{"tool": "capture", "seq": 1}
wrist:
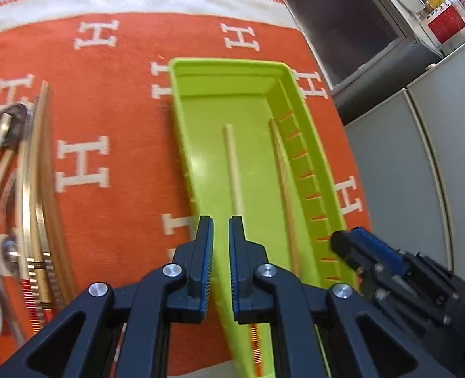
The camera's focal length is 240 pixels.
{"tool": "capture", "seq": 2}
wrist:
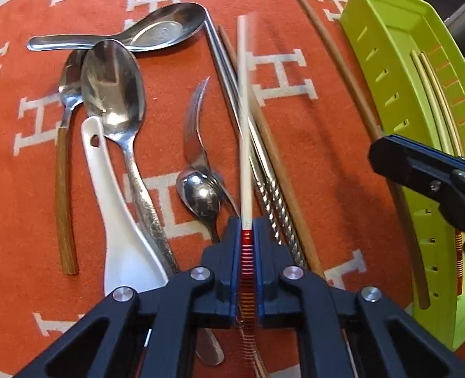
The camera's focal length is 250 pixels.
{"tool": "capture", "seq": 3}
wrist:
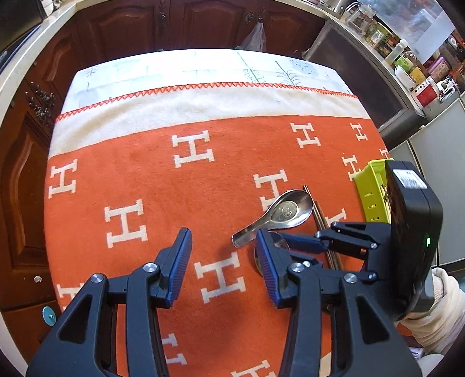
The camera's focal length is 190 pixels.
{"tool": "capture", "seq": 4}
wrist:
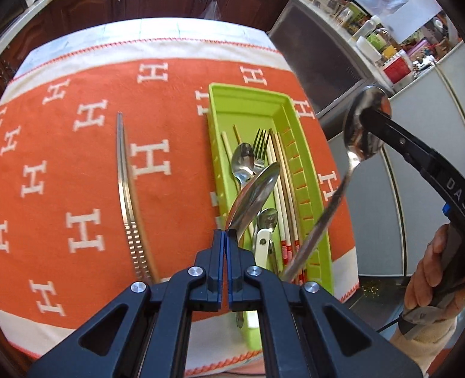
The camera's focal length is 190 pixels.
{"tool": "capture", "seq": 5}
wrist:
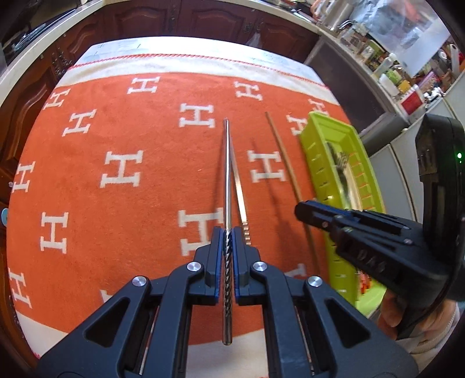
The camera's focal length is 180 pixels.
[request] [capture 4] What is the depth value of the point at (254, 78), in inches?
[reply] 11.4 inches.
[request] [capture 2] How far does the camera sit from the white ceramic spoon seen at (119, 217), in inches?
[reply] 4.9 inches.
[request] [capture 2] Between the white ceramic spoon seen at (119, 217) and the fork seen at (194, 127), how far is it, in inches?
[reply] 2.7 inches.
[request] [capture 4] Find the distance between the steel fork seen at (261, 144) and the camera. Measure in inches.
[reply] 9.6 inches.
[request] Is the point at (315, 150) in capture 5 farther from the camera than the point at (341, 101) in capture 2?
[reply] Yes.
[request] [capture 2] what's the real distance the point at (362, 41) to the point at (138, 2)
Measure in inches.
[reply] 7.4 inches.
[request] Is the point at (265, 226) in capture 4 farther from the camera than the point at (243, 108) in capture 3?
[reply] No.
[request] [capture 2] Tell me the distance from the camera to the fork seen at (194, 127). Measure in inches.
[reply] 5.8 inches.
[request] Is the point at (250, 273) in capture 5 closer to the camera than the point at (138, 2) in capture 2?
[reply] Yes.
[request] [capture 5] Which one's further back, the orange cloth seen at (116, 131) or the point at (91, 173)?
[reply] The orange cloth seen at (116, 131).
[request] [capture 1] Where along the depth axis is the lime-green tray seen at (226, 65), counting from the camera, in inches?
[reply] 7.6 inches.
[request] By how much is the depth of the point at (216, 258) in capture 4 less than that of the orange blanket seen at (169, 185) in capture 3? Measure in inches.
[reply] 4.1 inches.
